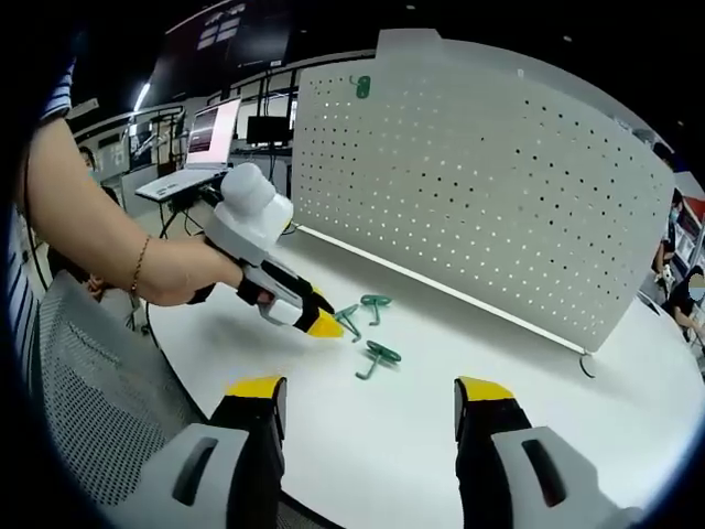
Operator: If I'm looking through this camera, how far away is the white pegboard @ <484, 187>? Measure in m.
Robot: 0.285 m
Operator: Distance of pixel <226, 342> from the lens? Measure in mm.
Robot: 240 mm
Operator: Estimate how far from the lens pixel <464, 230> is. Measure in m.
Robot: 0.329 m
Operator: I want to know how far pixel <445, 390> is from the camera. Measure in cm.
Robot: 22.6 cm
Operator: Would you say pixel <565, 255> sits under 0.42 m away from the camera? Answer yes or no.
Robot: Yes
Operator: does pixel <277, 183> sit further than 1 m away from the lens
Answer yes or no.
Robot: Yes
